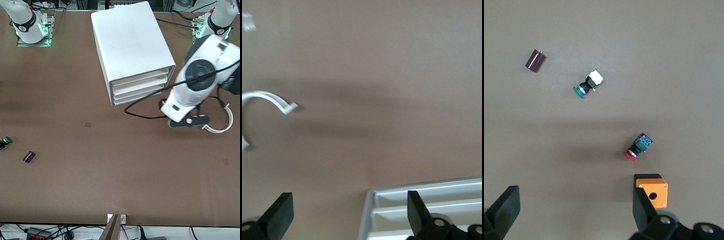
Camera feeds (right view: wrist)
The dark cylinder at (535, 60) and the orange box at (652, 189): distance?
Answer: 45.6 centimeters
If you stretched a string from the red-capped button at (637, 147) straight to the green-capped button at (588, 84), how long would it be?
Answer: 22.0 centimeters
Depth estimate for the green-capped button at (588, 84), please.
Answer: 50.6 centimeters
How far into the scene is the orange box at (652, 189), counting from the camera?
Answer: 52.4 centimeters
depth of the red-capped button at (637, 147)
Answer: 54.9 centimeters
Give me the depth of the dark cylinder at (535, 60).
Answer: 48.5 centimeters
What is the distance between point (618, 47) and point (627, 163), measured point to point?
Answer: 32.8 centimeters
